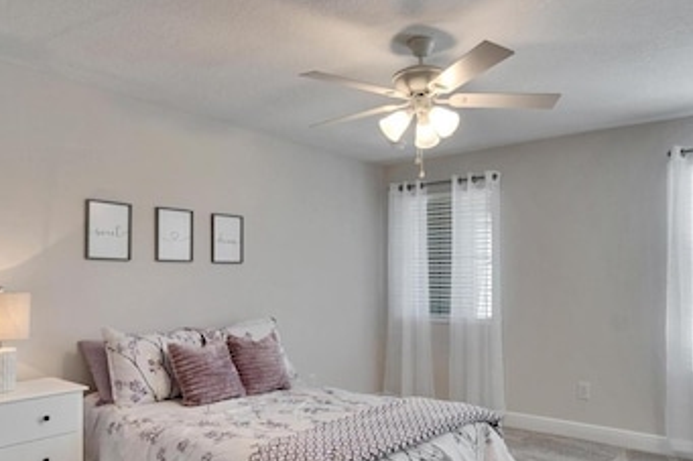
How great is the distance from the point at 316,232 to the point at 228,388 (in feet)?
6.59

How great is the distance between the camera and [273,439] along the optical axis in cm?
245

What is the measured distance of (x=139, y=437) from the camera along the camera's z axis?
9.13 ft

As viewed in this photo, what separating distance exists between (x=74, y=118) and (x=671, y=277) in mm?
4123

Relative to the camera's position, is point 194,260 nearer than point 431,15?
No

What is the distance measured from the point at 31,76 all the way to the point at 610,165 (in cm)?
403

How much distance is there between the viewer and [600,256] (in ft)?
14.5

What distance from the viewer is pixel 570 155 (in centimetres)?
465

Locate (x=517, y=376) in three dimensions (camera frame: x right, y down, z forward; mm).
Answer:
(1489, 1286, 4765)

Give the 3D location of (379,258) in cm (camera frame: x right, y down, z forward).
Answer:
(33, 31, 566)

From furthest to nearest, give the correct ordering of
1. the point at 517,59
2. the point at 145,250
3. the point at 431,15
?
1. the point at 145,250
2. the point at 517,59
3. the point at 431,15

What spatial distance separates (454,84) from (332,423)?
1.68m

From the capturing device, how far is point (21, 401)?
8.66 feet

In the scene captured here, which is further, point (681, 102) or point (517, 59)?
point (681, 102)

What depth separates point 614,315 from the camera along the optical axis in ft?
14.1

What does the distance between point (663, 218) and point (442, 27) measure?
254 cm

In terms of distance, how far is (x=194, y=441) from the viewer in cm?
254

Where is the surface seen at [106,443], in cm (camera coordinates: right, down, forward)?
(-129, 116, 298)

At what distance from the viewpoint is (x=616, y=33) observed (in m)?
2.79

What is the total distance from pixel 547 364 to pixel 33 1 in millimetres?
4224

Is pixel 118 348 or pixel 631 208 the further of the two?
pixel 631 208

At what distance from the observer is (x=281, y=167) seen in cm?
476

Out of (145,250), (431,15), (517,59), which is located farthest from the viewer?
(145,250)
